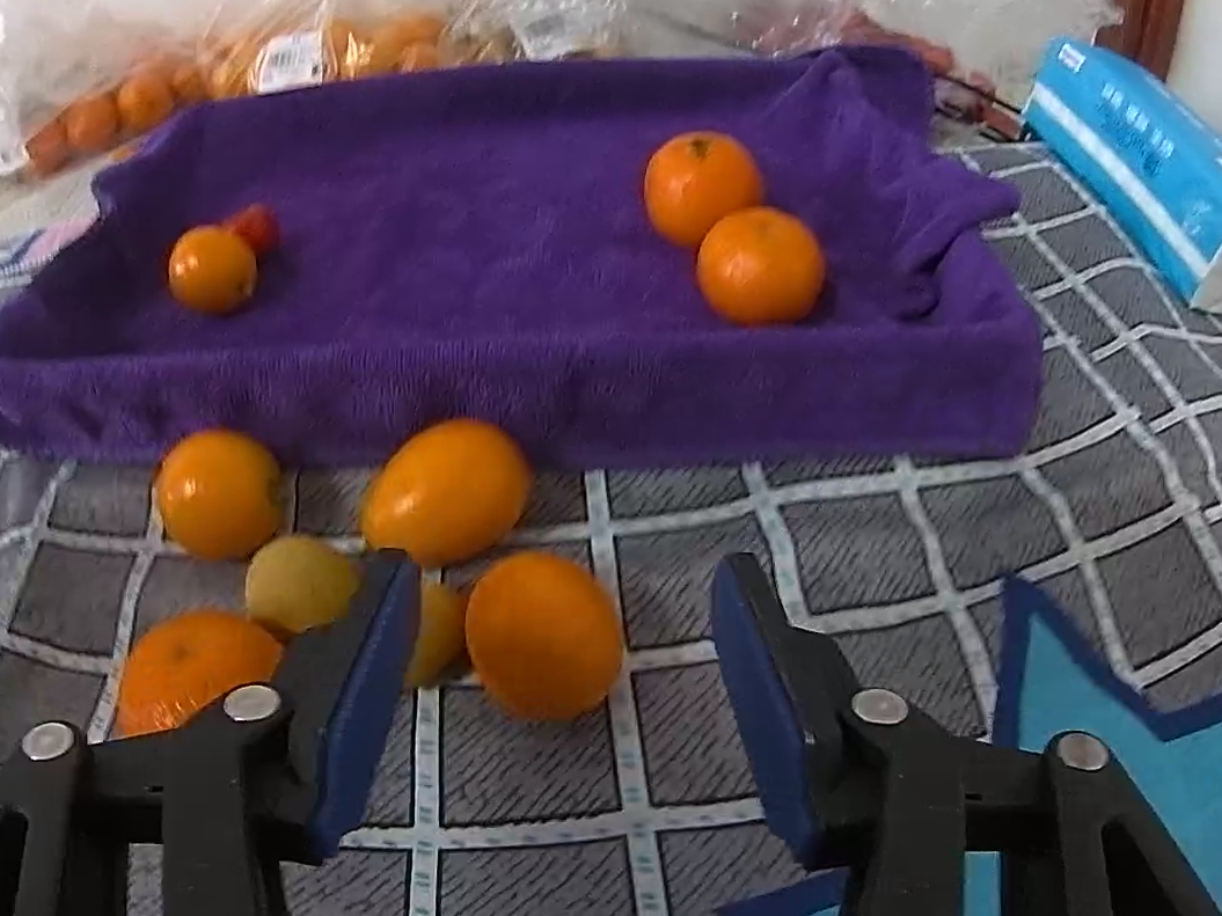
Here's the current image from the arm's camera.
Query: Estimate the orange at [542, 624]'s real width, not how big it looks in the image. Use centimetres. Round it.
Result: about 3 centimetres
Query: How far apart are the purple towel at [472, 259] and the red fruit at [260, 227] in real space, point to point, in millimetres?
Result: about 84 millimetres
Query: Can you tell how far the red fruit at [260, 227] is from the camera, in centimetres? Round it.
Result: about 25 centimetres
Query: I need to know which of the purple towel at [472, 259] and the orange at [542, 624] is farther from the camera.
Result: the purple towel
